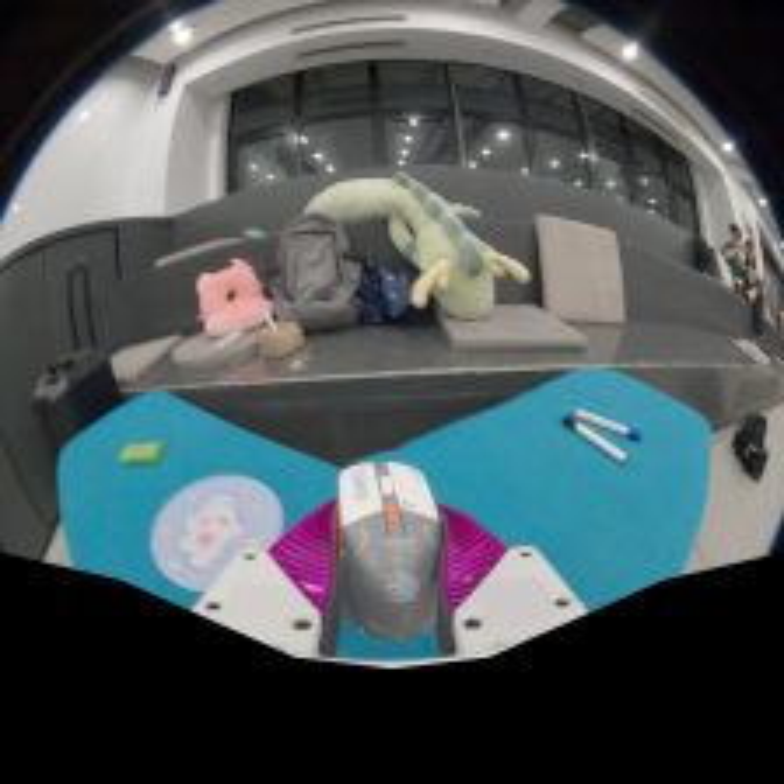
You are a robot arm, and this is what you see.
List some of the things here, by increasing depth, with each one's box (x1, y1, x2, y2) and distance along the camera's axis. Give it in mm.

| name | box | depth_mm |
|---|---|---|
| whiteboard marker | [564, 416, 626, 462] | 405 |
| green eraser | [119, 441, 164, 466] | 413 |
| green dragon plush toy | [304, 172, 532, 318] | 866 |
| grey seat cushion | [438, 304, 588, 350] | 914 |
| grey backpack | [270, 214, 364, 332] | 1011 |
| dark blue bag | [354, 259, 420, 326] | 1050 |
| grey seat cushion | [536, 217, 626, 322] | 1081 |
| pink plush pillow | [196, 259, 273, 336] | 1112 |

